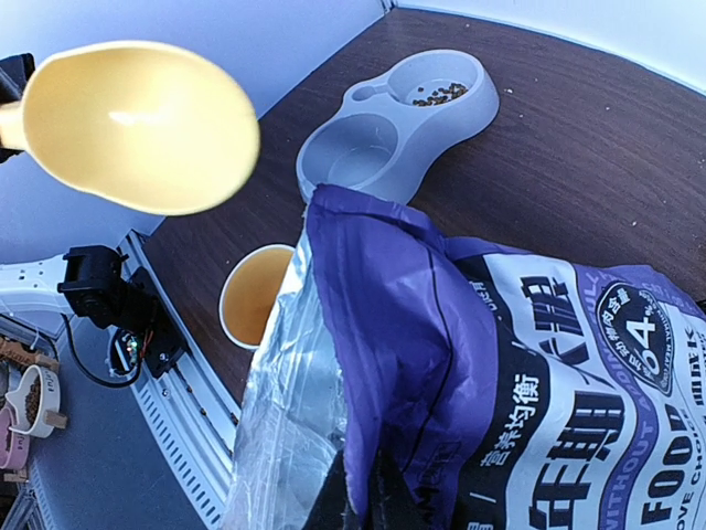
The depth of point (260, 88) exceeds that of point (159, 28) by 16.6 centimetres.
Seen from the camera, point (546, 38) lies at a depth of 48.3 centimetres.
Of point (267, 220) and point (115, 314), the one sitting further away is point (267, 220).
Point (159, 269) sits 53.2 centimetres from the camera.
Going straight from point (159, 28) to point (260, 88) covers 22.3 centimetres.
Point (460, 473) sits 10.0 centimetres from the camera.
